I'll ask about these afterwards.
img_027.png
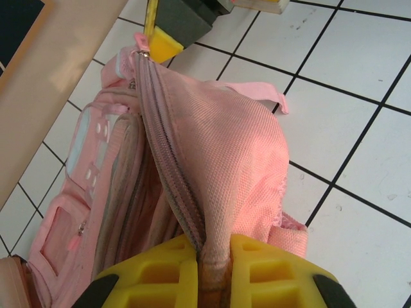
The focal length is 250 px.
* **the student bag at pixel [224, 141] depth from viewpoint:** 92 mm
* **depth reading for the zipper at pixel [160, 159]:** 94 mm
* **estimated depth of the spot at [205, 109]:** 105 mm
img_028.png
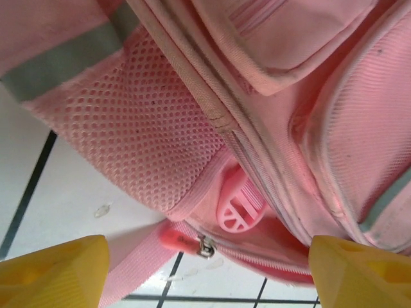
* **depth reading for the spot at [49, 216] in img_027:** 370 mm
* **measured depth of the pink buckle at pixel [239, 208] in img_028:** 150 mm
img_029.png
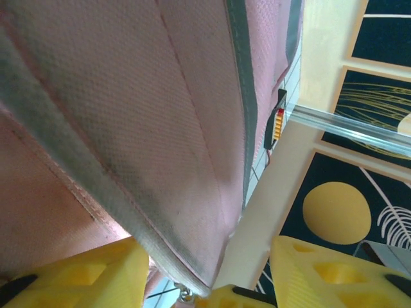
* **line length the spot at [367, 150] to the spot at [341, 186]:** 140 mm
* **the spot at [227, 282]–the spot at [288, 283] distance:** 737 mm
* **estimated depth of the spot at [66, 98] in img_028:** 92 mm
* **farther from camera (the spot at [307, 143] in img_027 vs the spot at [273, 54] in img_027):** The spot at [273, 54] in img_027
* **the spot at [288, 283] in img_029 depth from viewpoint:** 77 mm
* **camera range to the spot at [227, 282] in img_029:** 735 mm
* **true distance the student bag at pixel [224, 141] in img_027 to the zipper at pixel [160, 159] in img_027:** 24 mm
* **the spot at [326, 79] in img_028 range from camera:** 137 mm
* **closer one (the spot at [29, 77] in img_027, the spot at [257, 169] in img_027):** The spot at [257, 169] in img_027
